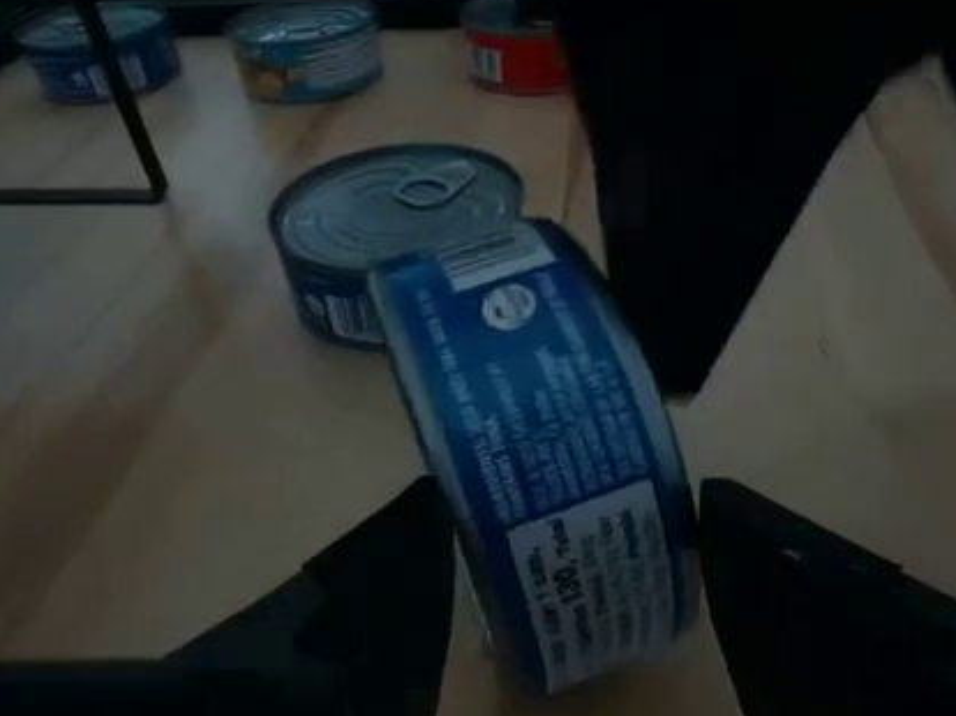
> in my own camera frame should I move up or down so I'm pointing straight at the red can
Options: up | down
up
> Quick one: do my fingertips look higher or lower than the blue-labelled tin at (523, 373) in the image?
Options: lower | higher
lower
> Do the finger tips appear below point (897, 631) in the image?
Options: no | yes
no
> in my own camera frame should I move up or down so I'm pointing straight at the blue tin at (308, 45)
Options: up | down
up
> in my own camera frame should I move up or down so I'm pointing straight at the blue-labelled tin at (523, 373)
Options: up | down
up
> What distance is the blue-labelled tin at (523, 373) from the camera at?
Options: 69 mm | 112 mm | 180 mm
112 mm
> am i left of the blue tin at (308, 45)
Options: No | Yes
No
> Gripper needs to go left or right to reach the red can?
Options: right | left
left
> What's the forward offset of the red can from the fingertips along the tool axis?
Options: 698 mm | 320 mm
320 mm
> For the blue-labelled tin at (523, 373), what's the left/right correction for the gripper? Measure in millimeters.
left by 10 mm
